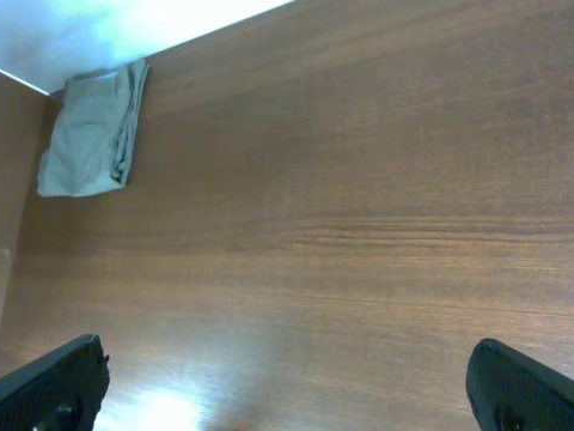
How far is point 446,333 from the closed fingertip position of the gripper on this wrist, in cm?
38.4

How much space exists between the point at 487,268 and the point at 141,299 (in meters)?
0.541

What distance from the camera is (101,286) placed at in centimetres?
73.5

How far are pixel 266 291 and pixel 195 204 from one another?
209 millimetres

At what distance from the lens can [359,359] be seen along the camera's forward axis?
464 millimetres

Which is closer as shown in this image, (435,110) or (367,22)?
(435,110)

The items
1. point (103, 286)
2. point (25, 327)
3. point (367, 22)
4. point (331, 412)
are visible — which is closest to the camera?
point (331, 412)

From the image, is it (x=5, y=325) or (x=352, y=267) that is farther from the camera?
(x=5, y=325)

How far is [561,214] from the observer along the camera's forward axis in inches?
15.56

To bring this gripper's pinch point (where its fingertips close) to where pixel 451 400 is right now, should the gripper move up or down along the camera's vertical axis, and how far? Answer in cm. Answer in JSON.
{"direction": "down", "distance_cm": 16.0}

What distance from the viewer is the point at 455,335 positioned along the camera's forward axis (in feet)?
1.375

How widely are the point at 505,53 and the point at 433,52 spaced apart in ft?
0.280

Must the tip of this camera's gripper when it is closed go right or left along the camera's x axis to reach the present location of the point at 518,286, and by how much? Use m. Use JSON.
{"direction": "right", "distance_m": 0.240}

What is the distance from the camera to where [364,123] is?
0.533 metres

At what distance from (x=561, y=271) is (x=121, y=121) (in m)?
0.765

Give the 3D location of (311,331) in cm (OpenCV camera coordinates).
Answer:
(3.2, 14.9, 50.3)

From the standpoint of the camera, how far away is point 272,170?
59.4 cm

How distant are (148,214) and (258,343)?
0.329m

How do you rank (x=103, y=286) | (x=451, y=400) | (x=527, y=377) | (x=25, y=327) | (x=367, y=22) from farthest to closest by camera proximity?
(x=25, y=327) > (x=103, y=286) > (x=367, y=22) > (x=451, y=400) > (x=527, y=377)

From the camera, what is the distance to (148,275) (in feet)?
2.219

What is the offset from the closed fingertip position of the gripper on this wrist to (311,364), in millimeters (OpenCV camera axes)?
(31, 155, 398)

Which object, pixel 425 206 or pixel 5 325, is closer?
pixel 425 206

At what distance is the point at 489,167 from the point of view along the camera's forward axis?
0.440 meters

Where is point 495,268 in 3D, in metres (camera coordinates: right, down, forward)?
(0.224, 0.057, 0.414)

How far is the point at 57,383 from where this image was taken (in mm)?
75

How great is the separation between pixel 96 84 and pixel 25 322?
21.52 inches

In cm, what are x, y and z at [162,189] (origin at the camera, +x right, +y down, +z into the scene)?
(-22.9, -4.7, 71.2)
